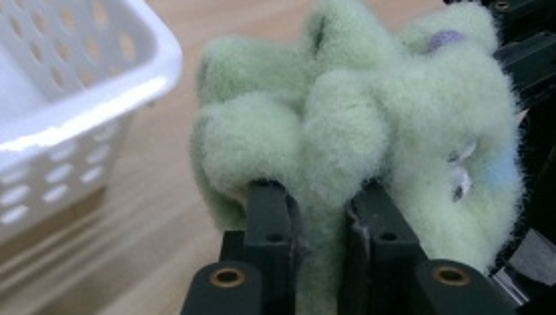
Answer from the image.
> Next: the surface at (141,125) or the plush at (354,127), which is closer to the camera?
plush at (354,127)
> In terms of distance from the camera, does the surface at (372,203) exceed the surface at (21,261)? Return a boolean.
false
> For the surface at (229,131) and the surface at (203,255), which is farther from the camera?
surface at (203,255)
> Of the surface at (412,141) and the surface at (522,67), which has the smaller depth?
surface at (412,141)
